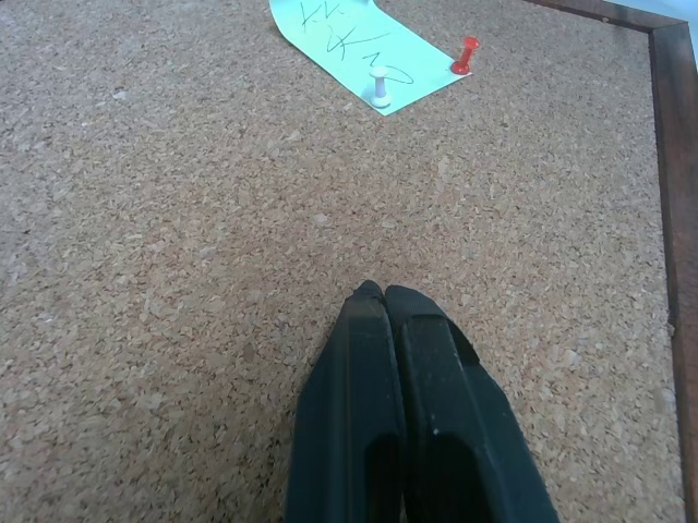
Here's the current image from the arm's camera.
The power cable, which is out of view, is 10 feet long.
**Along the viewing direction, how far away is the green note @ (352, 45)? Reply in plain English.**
Roughly 17.6 centimetres from the viewpoint.

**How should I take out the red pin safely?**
Grip it by its red head and pull it straight out, keeping clear of the sharp point.

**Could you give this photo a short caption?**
Pinned note on a corkboard

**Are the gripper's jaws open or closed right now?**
The gripper's jaws are closed.

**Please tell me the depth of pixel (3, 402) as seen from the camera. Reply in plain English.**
Pixel (3, 402) sits about 8.6 centimetres away.

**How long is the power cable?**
10 feet

